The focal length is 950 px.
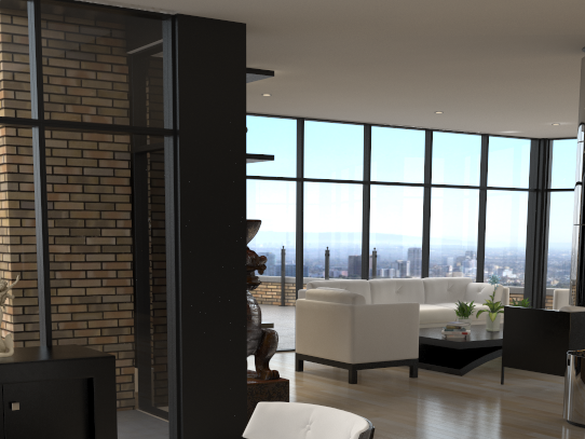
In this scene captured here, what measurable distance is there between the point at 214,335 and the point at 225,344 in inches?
4.0

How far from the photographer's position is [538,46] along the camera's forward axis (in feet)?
23.3

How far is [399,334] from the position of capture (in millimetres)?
9164

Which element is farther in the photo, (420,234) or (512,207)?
(512,207)

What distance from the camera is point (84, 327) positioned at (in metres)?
5.91

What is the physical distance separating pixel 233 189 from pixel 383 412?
7.53 feet

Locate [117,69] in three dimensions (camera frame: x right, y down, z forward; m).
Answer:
(-1.06, -0.89, 6.07)

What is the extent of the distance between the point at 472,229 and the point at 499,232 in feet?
1.67

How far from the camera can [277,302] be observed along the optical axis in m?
11.3

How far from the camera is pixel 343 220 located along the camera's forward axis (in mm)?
11858

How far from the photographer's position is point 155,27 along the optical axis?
6211 mm

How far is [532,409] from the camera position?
7.60 meters

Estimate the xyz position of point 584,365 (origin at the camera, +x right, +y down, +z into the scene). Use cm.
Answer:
(213, 105, 684)

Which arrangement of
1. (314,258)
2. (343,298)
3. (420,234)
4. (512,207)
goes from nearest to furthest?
(343,298), (314,258), (420,234), (512,207)

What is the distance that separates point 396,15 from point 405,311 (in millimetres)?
3724

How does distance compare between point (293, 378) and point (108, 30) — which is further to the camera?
point (293, 378)

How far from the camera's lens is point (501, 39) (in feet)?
22.5

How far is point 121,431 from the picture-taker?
6021 millimetres

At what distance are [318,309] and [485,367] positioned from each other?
2.07 meters

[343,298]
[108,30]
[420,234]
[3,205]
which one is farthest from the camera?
[420,234]

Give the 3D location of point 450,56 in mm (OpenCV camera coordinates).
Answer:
(1199, -1210, 7512)

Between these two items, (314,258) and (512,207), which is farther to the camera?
(512,207)

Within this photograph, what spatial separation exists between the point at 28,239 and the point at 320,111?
5.66 meters
